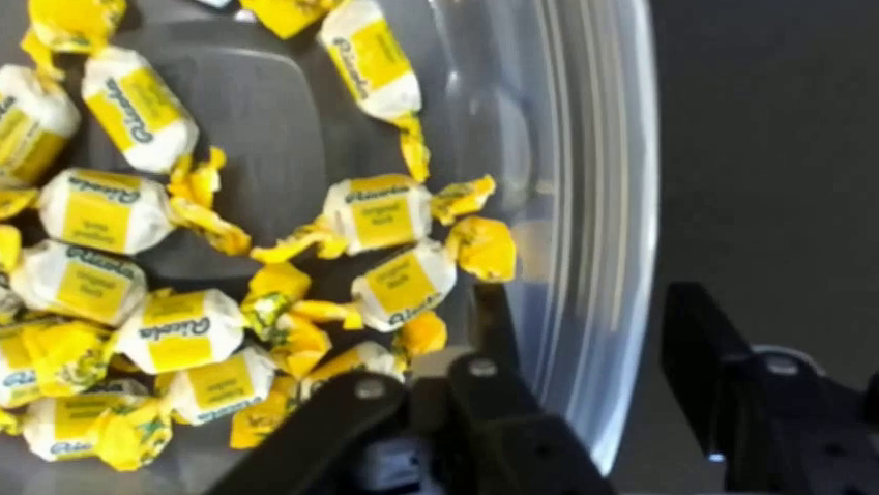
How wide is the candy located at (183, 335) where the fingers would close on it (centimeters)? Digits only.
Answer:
1.7
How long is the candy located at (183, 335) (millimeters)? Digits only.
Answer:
28
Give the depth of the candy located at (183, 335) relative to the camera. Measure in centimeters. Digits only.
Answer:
16.9
